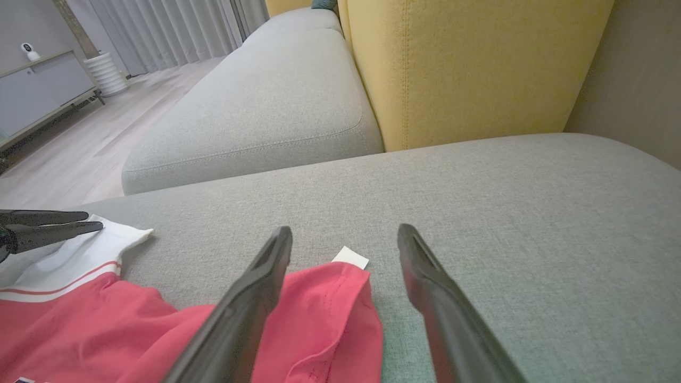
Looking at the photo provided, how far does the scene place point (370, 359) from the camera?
14.9 cm

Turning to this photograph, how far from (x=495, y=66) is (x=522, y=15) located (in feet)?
0.205

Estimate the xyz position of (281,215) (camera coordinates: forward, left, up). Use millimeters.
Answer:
(268, 61, -3)

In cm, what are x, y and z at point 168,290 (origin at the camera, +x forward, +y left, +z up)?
(21.7, 14.5, -6.5)

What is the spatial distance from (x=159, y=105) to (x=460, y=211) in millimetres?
2533

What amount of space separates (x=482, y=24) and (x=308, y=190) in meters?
0.305

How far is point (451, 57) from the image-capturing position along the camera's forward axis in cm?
35.2

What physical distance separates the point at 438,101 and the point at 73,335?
0.481 m

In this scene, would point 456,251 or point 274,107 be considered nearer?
point 456,251

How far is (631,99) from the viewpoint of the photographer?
34.4cm

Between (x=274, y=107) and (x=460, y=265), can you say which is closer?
(x=460, y=265)

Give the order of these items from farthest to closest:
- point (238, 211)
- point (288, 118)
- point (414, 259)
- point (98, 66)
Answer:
point (98, 66) → point (288, 118) → point (238, 211) → point (414, 259)

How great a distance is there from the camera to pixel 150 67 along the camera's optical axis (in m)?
3.174

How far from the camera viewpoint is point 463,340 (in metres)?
0.061

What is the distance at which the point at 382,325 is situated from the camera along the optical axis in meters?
0.171

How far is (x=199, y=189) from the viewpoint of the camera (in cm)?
36.2

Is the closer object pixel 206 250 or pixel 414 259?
pixel 414 259

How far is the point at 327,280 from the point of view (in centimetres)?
16.3

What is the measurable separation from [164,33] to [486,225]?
406.1 cm

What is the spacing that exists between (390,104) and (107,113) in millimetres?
2777

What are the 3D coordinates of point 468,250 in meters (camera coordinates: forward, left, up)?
(0.204, -0.100, -0.030)

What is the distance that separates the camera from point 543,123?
0.422 m

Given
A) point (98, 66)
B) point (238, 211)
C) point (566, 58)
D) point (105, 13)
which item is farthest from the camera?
point (105, 13)
